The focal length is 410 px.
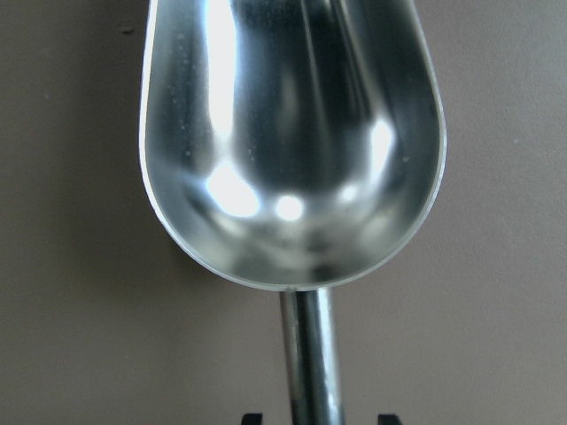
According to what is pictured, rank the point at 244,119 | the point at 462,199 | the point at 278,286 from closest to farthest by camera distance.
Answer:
the point at 278,286
the point at 244,119
the point at 462,199

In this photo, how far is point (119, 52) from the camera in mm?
167

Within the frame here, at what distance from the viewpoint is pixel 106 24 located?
0.17m

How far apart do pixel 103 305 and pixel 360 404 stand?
0.13m

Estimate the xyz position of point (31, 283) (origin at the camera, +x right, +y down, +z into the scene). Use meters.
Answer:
(-0.112, 0.032, 0.181)

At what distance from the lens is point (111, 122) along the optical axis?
171mm

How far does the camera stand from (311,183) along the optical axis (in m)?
0.15

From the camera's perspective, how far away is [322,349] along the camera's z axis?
0.460 feet

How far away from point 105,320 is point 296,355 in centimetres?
9.5

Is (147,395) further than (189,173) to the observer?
Yes

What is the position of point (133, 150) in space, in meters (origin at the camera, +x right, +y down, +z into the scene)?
(-0.064, -0.026, 0.173)

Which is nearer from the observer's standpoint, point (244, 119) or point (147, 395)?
point (244, 119)

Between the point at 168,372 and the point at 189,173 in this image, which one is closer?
the point at 189,173

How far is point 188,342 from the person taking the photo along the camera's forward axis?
18.6 cm

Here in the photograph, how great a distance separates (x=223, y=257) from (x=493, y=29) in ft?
0.46

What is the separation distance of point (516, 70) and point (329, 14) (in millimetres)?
82

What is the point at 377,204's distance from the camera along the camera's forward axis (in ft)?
0.48

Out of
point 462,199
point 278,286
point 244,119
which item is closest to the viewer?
point 278,286

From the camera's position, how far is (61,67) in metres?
0.17

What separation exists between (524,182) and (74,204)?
194mm

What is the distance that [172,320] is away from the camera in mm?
184

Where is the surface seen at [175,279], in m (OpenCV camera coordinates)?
(-0.048, 0.030, 0.181)

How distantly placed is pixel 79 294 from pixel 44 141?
0.07m
